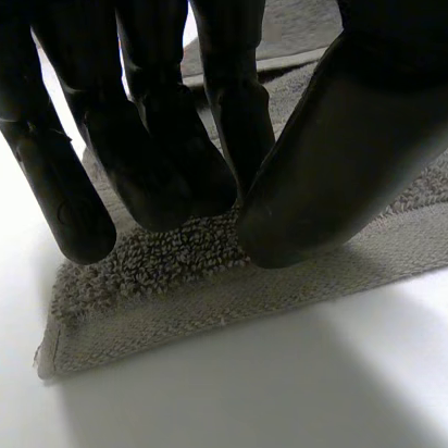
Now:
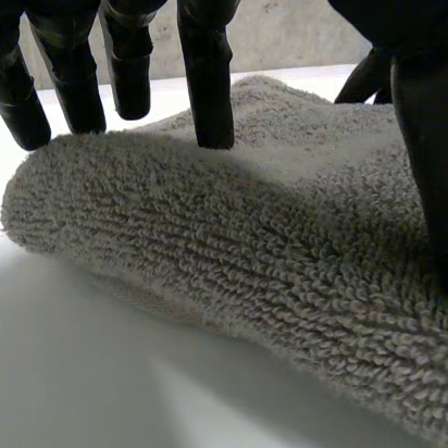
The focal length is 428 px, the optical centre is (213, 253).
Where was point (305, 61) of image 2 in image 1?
out of view
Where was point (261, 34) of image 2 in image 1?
out of view
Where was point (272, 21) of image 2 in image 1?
out of view
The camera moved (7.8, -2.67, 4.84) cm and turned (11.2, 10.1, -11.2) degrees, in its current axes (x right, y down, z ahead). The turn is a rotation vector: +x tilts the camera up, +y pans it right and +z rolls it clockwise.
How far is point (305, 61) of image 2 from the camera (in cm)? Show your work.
Match in image 1: out of view, so can't triangulate
Depth by eye ≈ 84.3 cm
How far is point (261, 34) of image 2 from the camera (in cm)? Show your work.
Match in image 1: out of view, so can't triangulate
Depth by eye ≈ 77.4 cm
